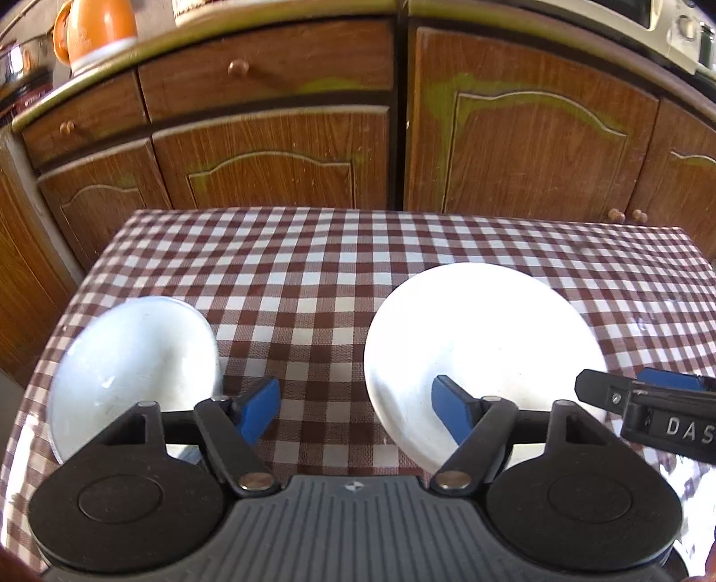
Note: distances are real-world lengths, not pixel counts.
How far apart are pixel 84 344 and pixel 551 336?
12.50 inches

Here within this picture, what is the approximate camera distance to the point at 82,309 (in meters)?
0.266

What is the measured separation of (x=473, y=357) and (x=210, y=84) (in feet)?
1.514

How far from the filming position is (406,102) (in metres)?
0.371

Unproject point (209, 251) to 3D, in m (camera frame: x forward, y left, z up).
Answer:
(0.335, 0.160, 0.057)

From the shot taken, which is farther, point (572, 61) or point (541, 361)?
point (572, 61)

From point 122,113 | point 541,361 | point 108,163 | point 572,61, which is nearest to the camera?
point 541,361

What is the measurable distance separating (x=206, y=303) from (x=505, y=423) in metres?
0.265

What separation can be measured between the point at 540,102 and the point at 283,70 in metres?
0.336

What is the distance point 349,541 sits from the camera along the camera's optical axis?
0.044 meters

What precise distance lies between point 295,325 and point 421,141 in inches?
11.87

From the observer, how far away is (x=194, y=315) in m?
0.184

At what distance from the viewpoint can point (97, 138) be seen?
1.295 feet

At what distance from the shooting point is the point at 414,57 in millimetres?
317

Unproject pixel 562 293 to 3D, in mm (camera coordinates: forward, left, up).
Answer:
(274, -197, 10)

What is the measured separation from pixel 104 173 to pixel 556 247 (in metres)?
0.716

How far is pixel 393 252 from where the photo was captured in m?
0.317

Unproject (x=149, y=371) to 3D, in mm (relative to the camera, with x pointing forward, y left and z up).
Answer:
(199, 146, -47)

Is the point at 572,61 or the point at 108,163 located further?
the point at 108,163

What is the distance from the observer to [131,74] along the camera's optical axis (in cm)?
32.3

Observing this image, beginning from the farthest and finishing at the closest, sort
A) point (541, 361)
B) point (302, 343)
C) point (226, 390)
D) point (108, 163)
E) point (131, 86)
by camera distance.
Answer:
point (108, 163) → point (131, 86) → point (302, 343) → point (226, 390) → point (541, 361)

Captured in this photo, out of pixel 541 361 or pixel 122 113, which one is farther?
pixel 122 113

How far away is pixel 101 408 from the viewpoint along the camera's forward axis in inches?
6.65
